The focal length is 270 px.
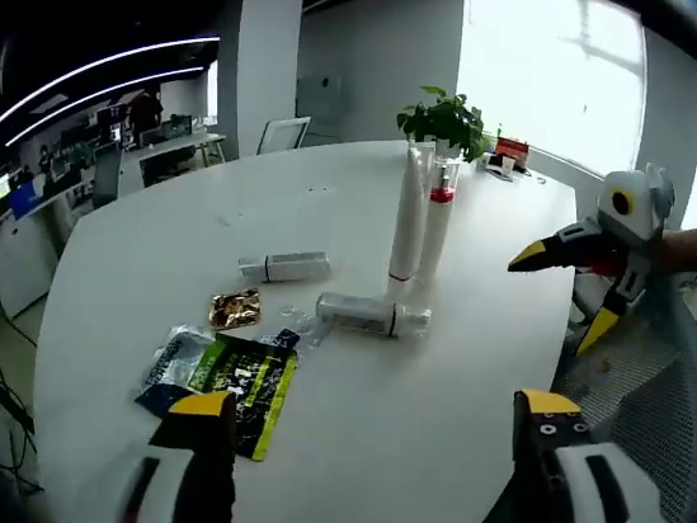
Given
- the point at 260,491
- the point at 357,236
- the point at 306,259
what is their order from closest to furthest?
the point at 260,491 < the point at 306,259 < the point at 357,236

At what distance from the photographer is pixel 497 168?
1195mm

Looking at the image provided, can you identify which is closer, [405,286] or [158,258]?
[405,286]

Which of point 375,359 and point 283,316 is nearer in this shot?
point 375,359

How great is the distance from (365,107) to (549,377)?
3.213m

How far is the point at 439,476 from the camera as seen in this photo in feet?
0.500

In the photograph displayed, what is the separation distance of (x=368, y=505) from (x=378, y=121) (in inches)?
125.07

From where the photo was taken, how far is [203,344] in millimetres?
250

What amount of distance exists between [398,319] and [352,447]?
5.43 inches

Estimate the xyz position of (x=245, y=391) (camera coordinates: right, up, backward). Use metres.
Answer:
(-0.096, -0.117, -0.212)

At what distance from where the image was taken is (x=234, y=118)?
92.17 inches

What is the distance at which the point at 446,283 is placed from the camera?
36.5cm

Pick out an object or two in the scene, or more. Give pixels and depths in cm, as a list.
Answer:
- tall white tube [406, 217]: 26.8 cm
- round white table [371, 453]: 17.4 cm

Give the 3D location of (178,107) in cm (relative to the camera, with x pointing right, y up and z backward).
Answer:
(-366.1, 332.1, -415.9)

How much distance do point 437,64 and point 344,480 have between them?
2.969 meters

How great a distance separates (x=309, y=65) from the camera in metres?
2.975

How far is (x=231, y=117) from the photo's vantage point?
2370 mm

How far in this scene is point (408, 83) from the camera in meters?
2.321
